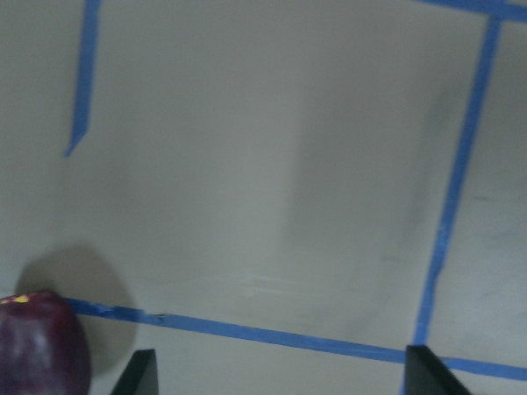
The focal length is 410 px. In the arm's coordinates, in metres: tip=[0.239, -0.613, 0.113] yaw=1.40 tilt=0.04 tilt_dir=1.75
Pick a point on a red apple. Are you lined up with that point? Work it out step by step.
Red apple: at (27, 349)
Spot straight below the gripper: (260, 279)
Offset right in the picture ~ -0.133 m
Offset up in the picture ~ -0.023 m
Picture right, in the arm's axes = (cos(yaw), sin(yaw)) = (cos(1.40), sin(1.40)) = (0.170, 0.985)
Picture up, in the arm's axes = (-sin(yaw), cos(yaw)) = (-0.985, 0.170)
Move = offset right * picture right + offset up * picture up = -0.133 * (0.170, 0.985) + (-0.023) * (-0.985, 0.170) = (0.000, -0.135) m
Target = tip + move = (0.239, -0.613) + (0.000, -0.135) = (0.239, -0.748) m
Distance to move = sqrt(0.000**2 + (-0.135)**2) = 0.135 m
Lined up (within 0.02 m)? 0.135 >= 0.02, so no
